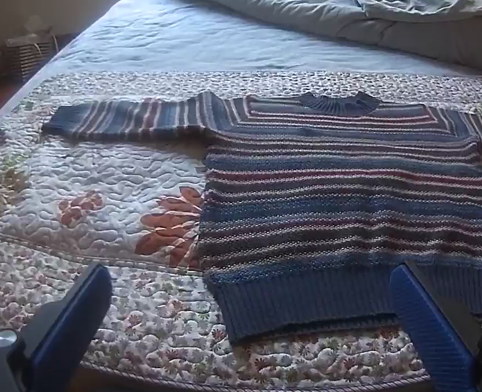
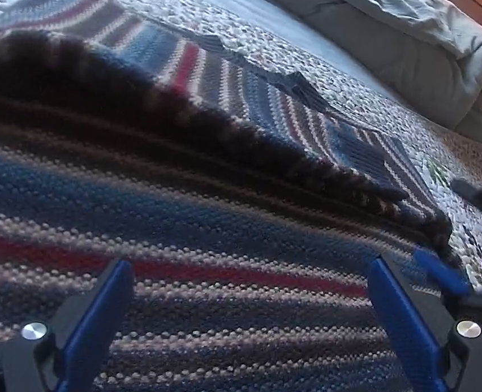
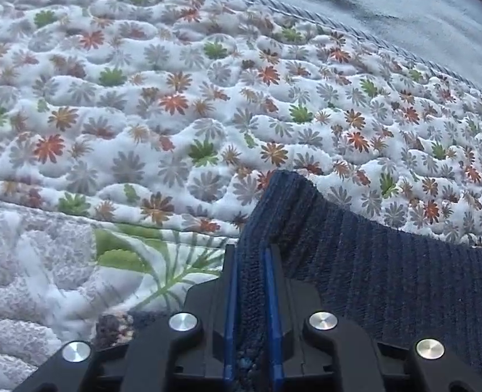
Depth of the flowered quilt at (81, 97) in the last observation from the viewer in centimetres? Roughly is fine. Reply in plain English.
The distance between the lens and the flowered quilt at (81, 97) in the last observation is 14 cm.

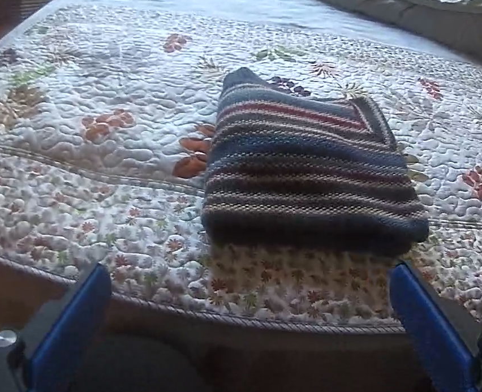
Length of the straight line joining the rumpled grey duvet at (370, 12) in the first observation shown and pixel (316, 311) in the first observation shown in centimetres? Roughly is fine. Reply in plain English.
Pixel (316, 311) in the first observation shown lies at a distance from the rumpled grey duvet at (370, 12) in the first observation shown of about 99 cm.

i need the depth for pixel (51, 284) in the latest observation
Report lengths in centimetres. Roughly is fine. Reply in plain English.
Looking through the camera, pixel (51, 284) in the latest observation is about 31 cm away.

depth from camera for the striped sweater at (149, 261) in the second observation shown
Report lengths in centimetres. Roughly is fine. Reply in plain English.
Seen from the camera, the striped sweater at (149, 261) in the second observation shown lies at a depth of 16 cm.

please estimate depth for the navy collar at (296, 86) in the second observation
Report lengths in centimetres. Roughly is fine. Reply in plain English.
The distance between the lens and the navy collar at (296, 86) in the second observation is 42 cm.

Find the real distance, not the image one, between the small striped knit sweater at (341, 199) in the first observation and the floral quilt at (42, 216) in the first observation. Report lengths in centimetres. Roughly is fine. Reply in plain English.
The actual distance between the small striped knit sweater at (341, 199) in the first observation and the floral quilt at (42, 216) in the first observation is close to 46 cm.

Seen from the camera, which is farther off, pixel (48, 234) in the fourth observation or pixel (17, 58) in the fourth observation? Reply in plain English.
For pixel (48, 234) in the fourth observation versus pixel (17, 58) in the fourth observation, the deeper object is pixel (17, 58) in the fourth observation.

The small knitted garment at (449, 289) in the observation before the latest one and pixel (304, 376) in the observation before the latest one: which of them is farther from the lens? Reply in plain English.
Given the small knitted garment at (449, 289) in the observation before the latest one and pixel (304, 376) in the observation before the latest one, the farther one from the lens is the small knitted garment at (449, 289) in the observation before the latest one.

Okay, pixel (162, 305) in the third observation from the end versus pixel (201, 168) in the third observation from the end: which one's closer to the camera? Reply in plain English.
Comparing pixel (162, 305) in the third observation from the end and pixel (201, 168) in the third observation from the end, the smaller distance from the camera belongs to pixel (162, 305) in the third observation from the end.

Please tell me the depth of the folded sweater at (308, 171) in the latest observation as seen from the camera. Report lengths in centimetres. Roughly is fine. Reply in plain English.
Seen from the camera, the folded sweater at (308, 171) in the latest observation lies at a depth of 37 cm.

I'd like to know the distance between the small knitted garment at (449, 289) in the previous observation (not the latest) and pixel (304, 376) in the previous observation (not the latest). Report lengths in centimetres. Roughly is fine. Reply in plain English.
The small knitted garment at (449, 289) in the previous observation (not the latest) and pixel (304, 376) in the previous observation (not the latest) sit about 12 cm from each other.

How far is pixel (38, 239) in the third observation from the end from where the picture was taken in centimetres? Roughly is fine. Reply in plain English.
From where the picture was taken, pixel (38, 239) in the third observation from the end is about 13 cm away.

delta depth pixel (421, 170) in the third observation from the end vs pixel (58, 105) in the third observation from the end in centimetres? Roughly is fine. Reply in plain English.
The difference in camera distance, pixel (421, 170) in the third observation from the end minus pixel (58, 105) in the third observation from the end, is 36 cm.

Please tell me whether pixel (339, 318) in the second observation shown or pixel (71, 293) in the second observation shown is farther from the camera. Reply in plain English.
From the camera's viewpoint, the farther of pixel (339, 318) in the second observation shown and pixel (71, 293) in the second observation shown is pixel (339, 318) in the second observation shown.

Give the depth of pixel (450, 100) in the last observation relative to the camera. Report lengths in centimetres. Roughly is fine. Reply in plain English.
Pixel (450, 100) in the last observation lies at roughly 66 cm from the camera.

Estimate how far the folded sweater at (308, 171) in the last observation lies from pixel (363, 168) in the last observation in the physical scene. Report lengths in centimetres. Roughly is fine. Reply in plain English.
Going straight from pixel (363, 168) in the last observation to the folded sweater at (308, 171) in the last observation covers 8 cm.

